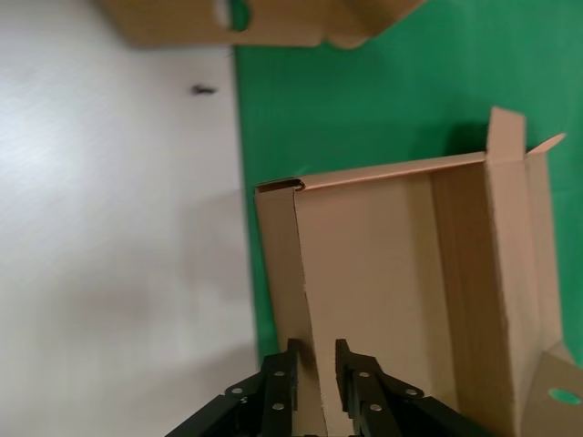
Is it the box at <383, 264> or the surface at <184, 177> that's closer to the camera?
Answer: Should be the surface at <184, 177>.
i need the depth for the surface at <216, 16>
Answer: About 8.3 in.
Who is nearer to the camera, the surface at <239, 49> or the surface at <66, 155>?
Answer: That's the surface at <66, 155>.
Give the 3D distance separating the surface at <401, 299> and the box at <383, 264>.
Answer: 1.4 in or so.
